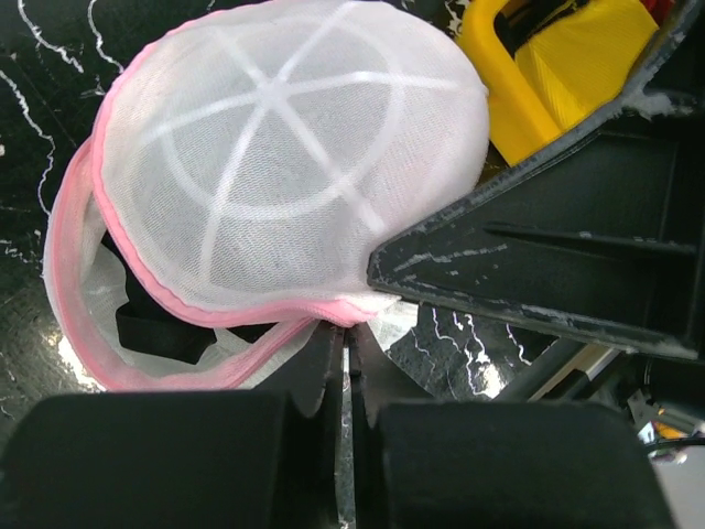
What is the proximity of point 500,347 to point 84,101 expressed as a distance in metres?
0.297

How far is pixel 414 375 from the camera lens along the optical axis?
0.290 m

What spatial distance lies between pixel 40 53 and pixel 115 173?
0.104m

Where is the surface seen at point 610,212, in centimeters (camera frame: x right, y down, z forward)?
(6.8, -1.5, 11.2)

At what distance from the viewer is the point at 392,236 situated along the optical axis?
5.25 inches

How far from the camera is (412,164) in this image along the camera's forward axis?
13.3 centimetres

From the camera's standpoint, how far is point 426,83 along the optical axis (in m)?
0.130

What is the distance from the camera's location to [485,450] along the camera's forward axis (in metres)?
0.032

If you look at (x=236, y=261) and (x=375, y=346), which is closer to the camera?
(x=375, y=346)

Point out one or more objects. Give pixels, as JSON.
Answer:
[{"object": "black bra", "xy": [155, 328]}]

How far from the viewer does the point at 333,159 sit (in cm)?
13.8

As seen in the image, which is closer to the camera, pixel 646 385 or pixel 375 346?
pixel 375 346

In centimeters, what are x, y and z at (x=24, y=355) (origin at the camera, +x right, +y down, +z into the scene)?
(-15.9, 4.2, 20.5)

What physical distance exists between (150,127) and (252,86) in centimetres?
3.7

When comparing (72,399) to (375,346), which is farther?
(375,346)

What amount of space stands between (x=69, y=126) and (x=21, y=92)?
0.074ft

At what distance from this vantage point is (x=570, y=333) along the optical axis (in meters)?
0.106

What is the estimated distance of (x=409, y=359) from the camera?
28.7 centimetres
